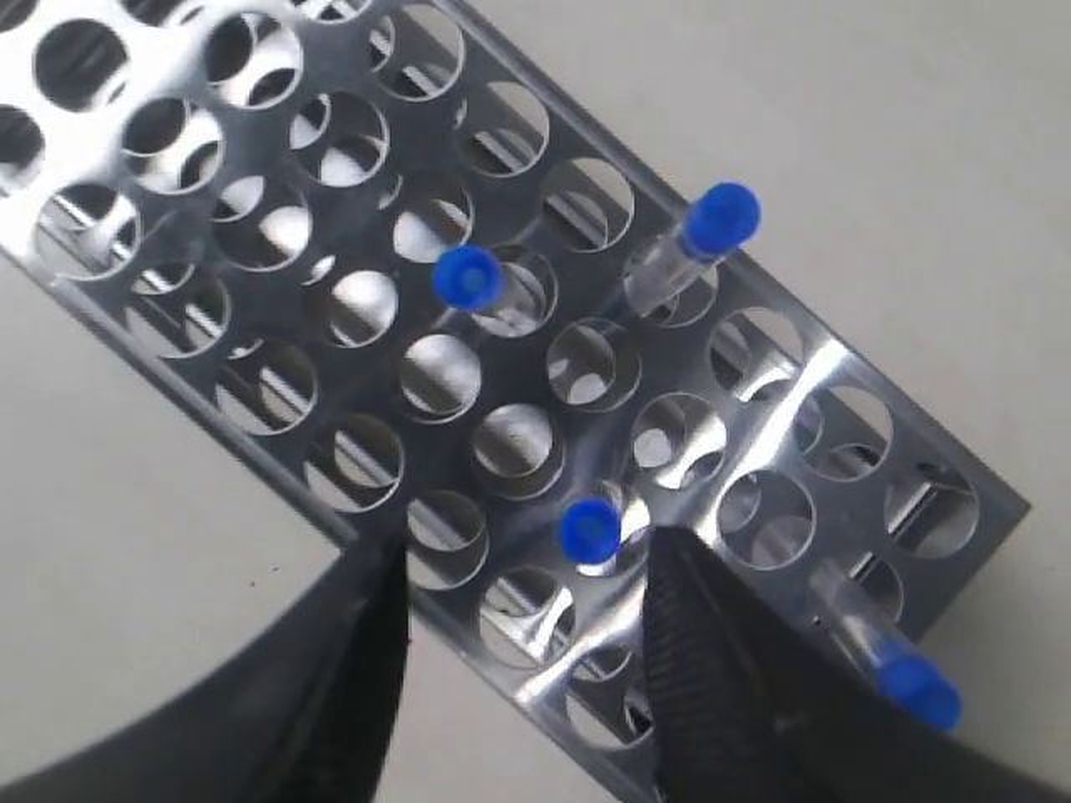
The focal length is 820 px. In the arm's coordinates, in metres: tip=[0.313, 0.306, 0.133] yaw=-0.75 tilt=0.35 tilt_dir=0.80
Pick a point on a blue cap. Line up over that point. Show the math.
Blue cap: at (471, 276)
Spot straight below the gripper: (522, 508)
Offset right in the picture ≈ -0.011 m
Offset up in the picture ≈ 0.049 m
Picture right, in the arm's axes = (cos(yaw), sin(yaw)) = (cos(-0.75), sin(-0.75)) = (0.732, -0.682)
Picture up, in the arm's axes = (-sin(yaw), cos(yaw)) = (0.682, 0.732)
Move = offset right × picture right + offset up × picture up = -0.011 × (0.732, -0.682) + 0.049 × (0.682, 0.732) = (0.025, 0.043) m
Goal = tip + move = (0.313, 0.306) + (0.025, 0.043) = (0.338, 0.349) m
Length of the move = √(0.025² + 0.043²) = 0.050 m
Lined up before moving (within 0.02 m)? 0.050 ≥ 0.02, so no
